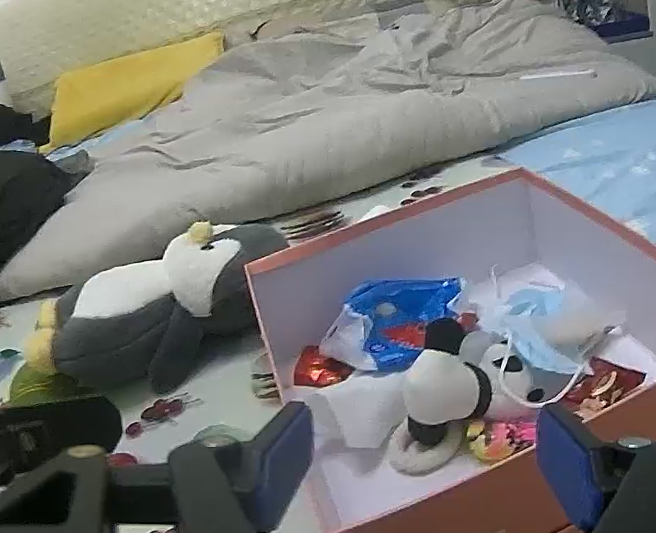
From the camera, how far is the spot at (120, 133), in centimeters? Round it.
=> 169 cm
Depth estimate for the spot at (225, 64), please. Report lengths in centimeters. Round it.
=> 140 cm
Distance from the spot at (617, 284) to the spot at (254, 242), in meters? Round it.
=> 0.39 m
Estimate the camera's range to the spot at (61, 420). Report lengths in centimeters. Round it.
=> 18 cm
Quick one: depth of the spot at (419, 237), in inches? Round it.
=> 25 in
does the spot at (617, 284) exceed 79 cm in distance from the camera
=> no
